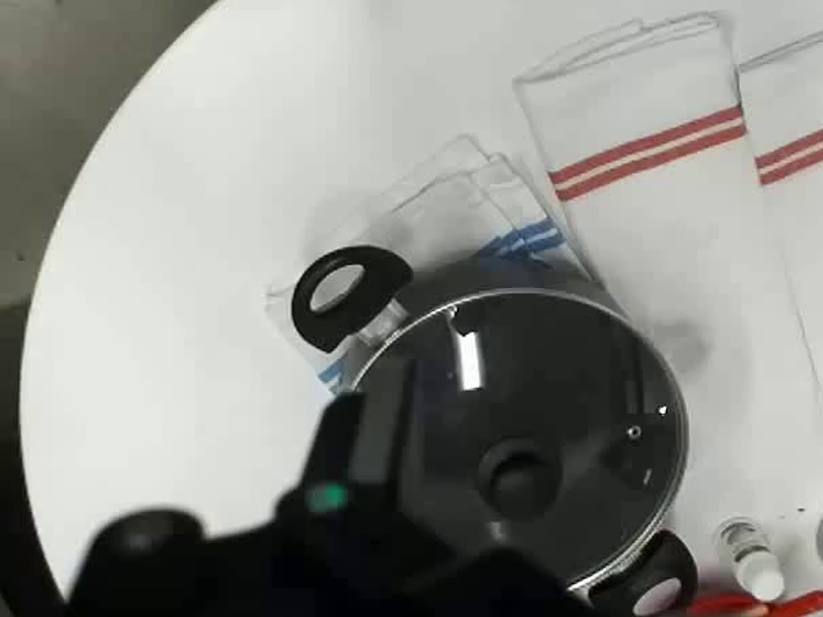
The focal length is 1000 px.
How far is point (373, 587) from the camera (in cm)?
10.0
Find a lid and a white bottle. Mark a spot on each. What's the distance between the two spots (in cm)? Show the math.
Lid: at (539, 468), depth ≈ 65.0 cm
White bottle: at (747, 550), depth ≈ 84.9 cm
Offset in the image plane ≈ 21.1 cm
Depth offset = 84.9 − 65.0 = 19.9 cm
Straight-line distance = √(offset in the image plane² + depth offset²) = √(21.1² + 19.9²) = 29.0 cm
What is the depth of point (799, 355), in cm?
81.9
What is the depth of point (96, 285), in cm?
73.1
